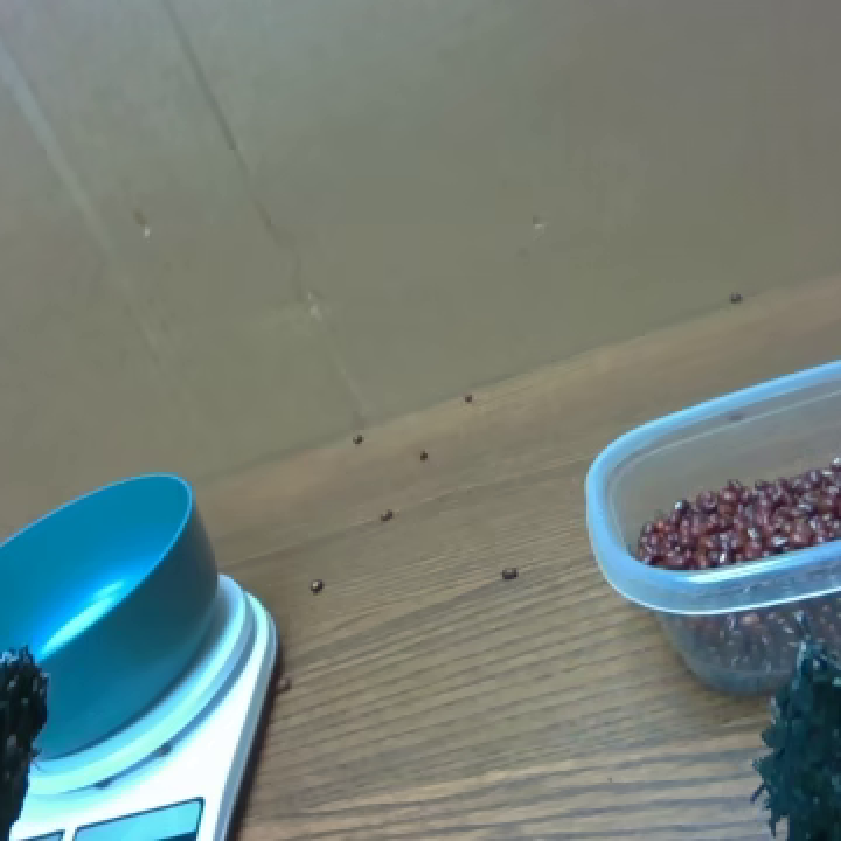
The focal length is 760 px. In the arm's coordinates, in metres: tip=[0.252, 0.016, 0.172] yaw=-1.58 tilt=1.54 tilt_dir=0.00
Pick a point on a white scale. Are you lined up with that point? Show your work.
White scale: at (148, 783)
Spot straight below the gripper: below the image
Offset right in the image ~ -0.199 m
Offset up in the image ~ 0.162 m
Image right, in the arm's axes = (cos(yaw), sin(yaw)) = (cos(-1.58), sin(-1.58)) = (-0.009, -1.000)
Image up, in the arm's axes = (-sin(yaw), cos(yaw)) = (1.000, -0.009)
Move = offset right * image right + offset up * image up = -0.199 * (-0.009, -1.000) + 0.162 * (1.000, -0.009) = (0.164, 0.198) m
Target = tip + move = (0.252, 0.016) + (0.164, 0.198) = (0.416, 0.214) m
Length of the move = sqrt(0.164**2 + 0.198**2) = 0.257 m
Lined up (within 0.02 m)? 0.257 >= 0.02, so no
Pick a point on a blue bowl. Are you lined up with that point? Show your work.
Blue bowl: at (89, 592)
Spot straight below the gripper: below the image
Offset right in the image ~ -0.271 m
Offset up in the image ~ 0.294 m
Image right, in the arm's axes = (cos(yaw), sin(yaw)) = (cos(-1.58), sin(-1.58)) = (-0.009, -1.000)
Image up, in the arm's axes = (-sin(yaw), cos(yaw)) = (1.000, -0.009)
Move = offset right * image right + offset up * image up = -0.271 * (-0.009, -1.000) + 0.294 * (1.000, -0.009) = (0.296, 0.268) m
Target = tip + move = (0.252, 0.016) + (0.296, 0.268) = (0.548, 0.284) m
Length of the move = sqrt(0.296**2 + 0.268**2) = 0.399 m
Lined up (within 0.02 m)? 0.399 >= 0.02, so no
